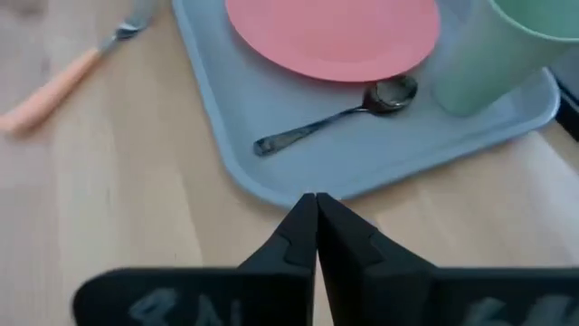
What's the spacing between the jaw tips and the plate at x=338, y=40, in inches? Round it. Reply in plain English. -> The distance from the fingertips to the plate at x=338, y=40 is 11 inches.
how far in front of the tool tip is the orange handle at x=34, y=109, along the approach
Use inches. Round it. Reply in plain English. -> Along where the gripper points, the separation between its tips and the orange handle is 7 inches.
From the tips of the fingers, how far is it to the slim dark spoon, in inches? Round it. Reply in plain English. -> Right now, the slim dark spoon is 9 inches from the gripper tips.
Gripper needs to face the orange handle. What's the shift across and up/down, in inches? Round it. Reply in plain English. -> To line the gripper up with the orange handle, it should move 10 inches left and 0 inches up.
